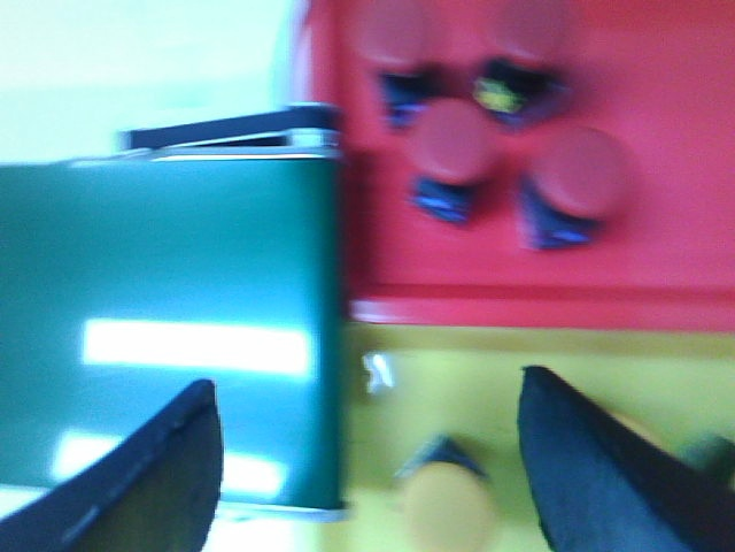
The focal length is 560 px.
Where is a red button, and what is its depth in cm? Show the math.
Pixel: (453, 143)
Edges: (409, 142), (496, 142)
Apparent span = 496 - 409 = 87 px
Real span ~ 3.7 cm
Depth = focal length * real span / apparent span = 560 * 3.7 / 87 = 23.8 cm
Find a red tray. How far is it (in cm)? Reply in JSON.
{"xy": [651, 74], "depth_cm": 31.8}
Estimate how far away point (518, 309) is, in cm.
27.5
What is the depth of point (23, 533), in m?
0.065
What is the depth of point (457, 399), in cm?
30.0
